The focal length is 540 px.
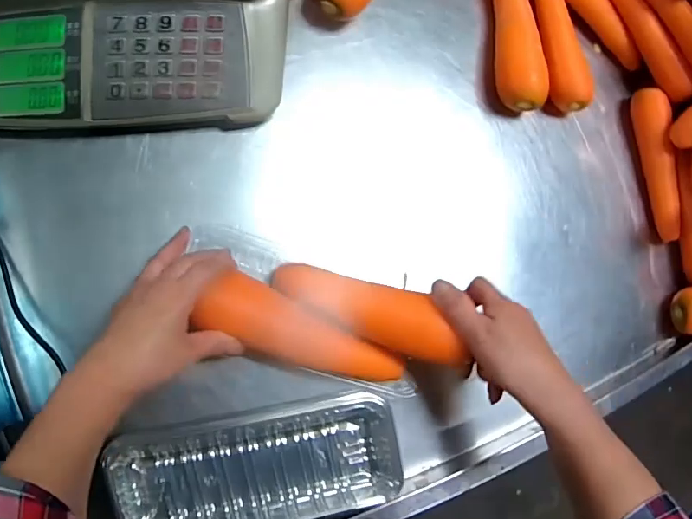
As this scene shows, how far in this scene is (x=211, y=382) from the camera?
448mm

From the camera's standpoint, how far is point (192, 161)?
0.470m

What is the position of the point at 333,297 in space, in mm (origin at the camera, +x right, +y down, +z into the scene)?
(-10, 30, 430)

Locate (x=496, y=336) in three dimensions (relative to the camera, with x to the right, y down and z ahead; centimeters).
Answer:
(11.1, 5.7, 38.2)

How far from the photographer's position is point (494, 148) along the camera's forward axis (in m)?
0.536

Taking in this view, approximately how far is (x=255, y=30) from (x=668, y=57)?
1.552 ft

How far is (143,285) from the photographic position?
1.228ft

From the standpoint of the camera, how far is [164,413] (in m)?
0.432

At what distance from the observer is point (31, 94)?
1.292 ft

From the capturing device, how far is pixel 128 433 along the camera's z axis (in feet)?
1.348

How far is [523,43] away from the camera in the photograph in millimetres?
509

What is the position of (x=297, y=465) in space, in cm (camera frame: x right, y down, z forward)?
(-4.1, 17.1, 42.1)

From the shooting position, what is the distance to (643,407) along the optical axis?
1.398 meters
